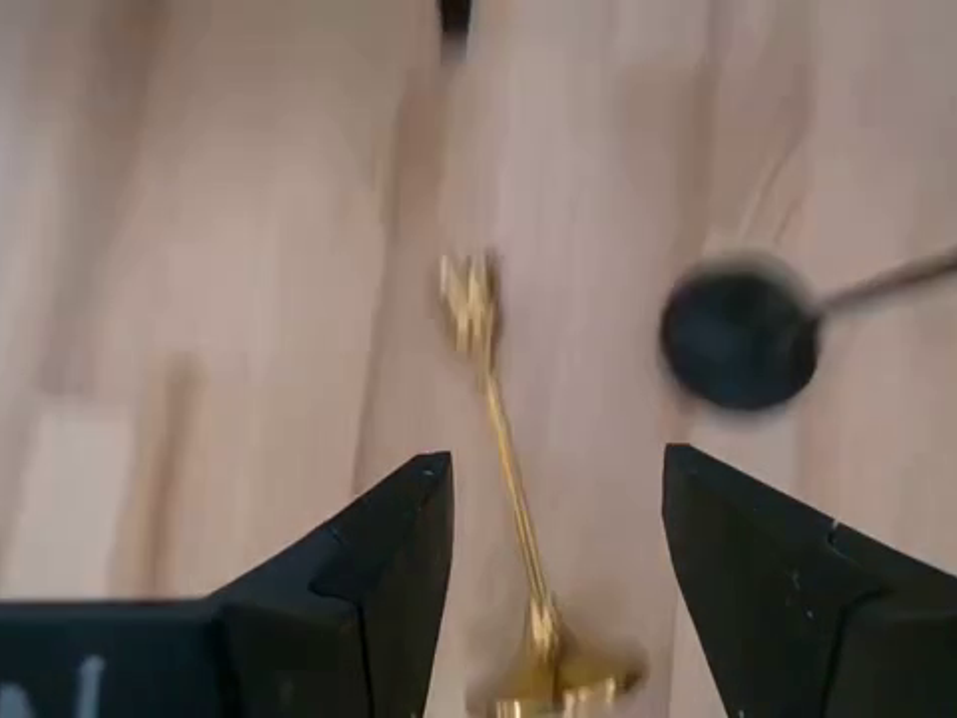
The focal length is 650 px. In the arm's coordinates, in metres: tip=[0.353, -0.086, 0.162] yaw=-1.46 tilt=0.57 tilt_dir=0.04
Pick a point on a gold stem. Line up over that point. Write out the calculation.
Gold stem: pixel (509, 469)
Where the gripper would land: (512, 498)
Offset right in the image ≈ -0.002 m
Offset up in the image ≈ 0.012 m
Image right, in the arm's axes = (cos(yaw), sin(yaw)) = (cos(-1.46), sin(-1.46)) = (0.111, -0.994)
Image up, in the arm's axes = (-sin(yaw), cos(yaw)) = (0.994, 0.111)
Move = offset right · image right + offset up · image up = -0.002 · (0.111, -0.994) + 0.012 · (0.994, 0.111) = (0.012, 0.003) m
New position = tip + move = (0.353, -0.086) + (0.012, 0.003) = (0.365, -0.083) m
Length of the move = √(0.012² + 0.003²) = 0.012 m
Lined up to begin with (within 0.02 m)? 0.012 < 0.02, so yes
